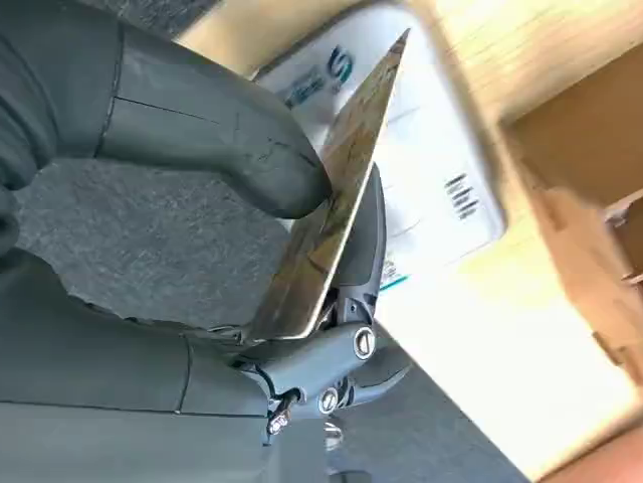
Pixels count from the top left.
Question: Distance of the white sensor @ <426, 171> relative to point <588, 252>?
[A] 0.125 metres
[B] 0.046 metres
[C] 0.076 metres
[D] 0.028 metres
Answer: [C] 0.076 metres

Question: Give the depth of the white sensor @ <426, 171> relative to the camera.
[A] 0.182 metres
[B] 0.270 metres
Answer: [A] 0.182 metres

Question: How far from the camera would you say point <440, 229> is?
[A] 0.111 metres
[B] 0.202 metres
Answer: [B] 0.202 metres

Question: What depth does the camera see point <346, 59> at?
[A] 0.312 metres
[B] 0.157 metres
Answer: [B] 0.157 metres

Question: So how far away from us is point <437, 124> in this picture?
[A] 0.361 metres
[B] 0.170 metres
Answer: [B] 0.170 metres

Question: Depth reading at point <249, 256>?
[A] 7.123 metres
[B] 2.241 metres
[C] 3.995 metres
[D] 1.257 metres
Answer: [D] 1.257 metres

